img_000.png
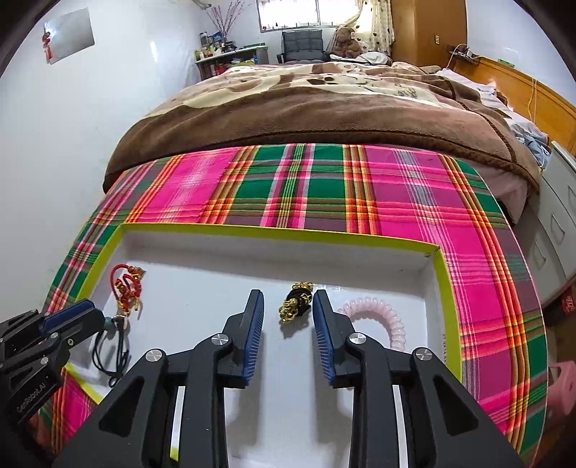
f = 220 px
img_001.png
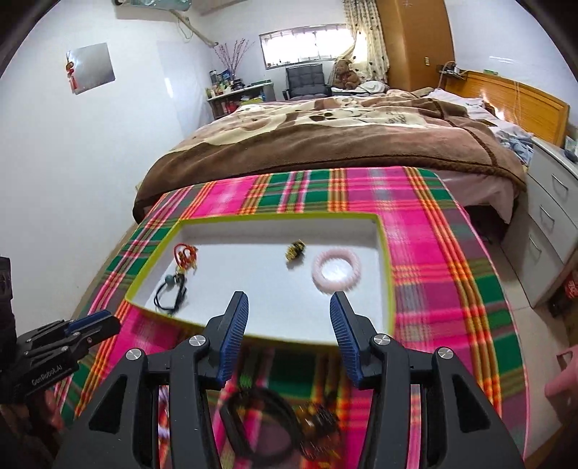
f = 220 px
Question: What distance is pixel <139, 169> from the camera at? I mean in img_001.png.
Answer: about 1393 millimeters

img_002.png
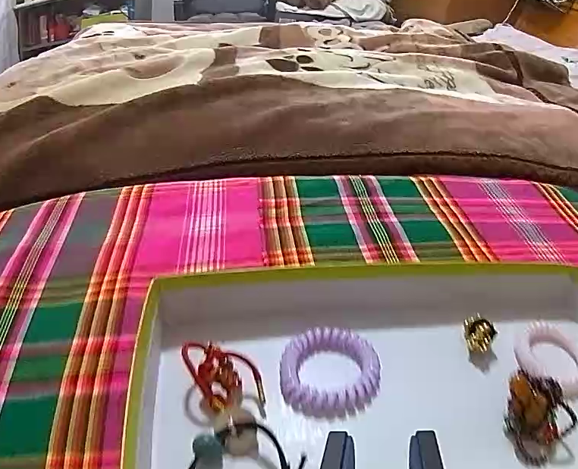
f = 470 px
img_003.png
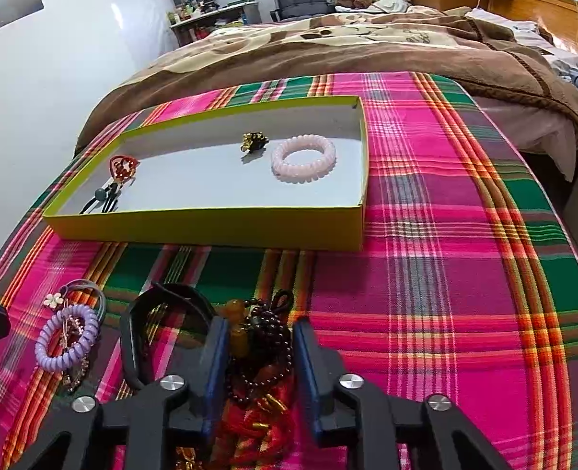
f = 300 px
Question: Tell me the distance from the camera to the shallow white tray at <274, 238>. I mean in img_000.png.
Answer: about 150 millimeters

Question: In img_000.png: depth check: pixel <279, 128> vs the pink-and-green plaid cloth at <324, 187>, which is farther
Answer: pixel <279, 128>

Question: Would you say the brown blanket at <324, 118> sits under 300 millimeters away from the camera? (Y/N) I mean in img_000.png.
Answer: N

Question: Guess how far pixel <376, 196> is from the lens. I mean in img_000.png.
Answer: about 204 millimeters

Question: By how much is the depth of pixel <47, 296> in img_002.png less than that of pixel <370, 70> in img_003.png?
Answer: 329 millimeters

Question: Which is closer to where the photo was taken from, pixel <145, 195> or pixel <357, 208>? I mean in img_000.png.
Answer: pixel <357, 208>

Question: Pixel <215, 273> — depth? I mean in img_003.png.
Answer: about 168 millimeters

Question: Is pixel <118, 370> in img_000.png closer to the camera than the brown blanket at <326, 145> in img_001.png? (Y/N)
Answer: Y

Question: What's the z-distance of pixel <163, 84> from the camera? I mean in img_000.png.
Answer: about 1386 millimeters

